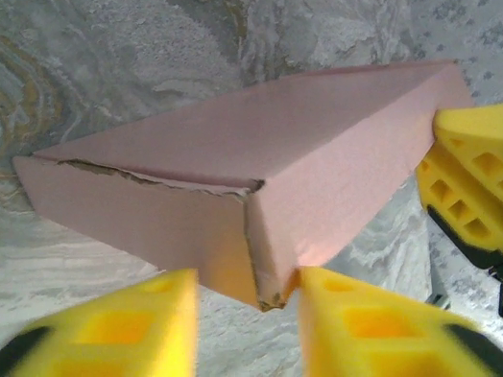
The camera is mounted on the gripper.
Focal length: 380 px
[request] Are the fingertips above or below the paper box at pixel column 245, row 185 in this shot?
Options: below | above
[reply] below
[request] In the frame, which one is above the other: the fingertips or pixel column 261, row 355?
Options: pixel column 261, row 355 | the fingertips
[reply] the fingertips
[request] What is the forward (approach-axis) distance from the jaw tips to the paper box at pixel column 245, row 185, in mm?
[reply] 6 mm.
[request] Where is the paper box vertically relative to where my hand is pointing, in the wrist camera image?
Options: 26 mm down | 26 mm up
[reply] 26 mm up
